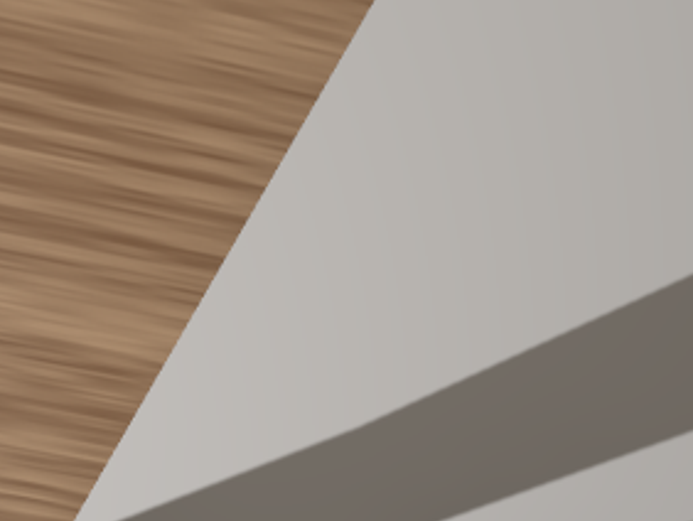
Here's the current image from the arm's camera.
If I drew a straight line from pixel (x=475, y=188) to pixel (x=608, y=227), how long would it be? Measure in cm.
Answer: approx 2 centimeters
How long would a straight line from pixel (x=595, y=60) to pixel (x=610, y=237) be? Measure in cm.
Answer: The distance is about 3 centimeters.
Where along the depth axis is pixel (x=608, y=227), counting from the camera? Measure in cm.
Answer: 13 centimeters or so.
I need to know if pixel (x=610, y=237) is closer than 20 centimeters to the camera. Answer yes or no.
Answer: Yes.
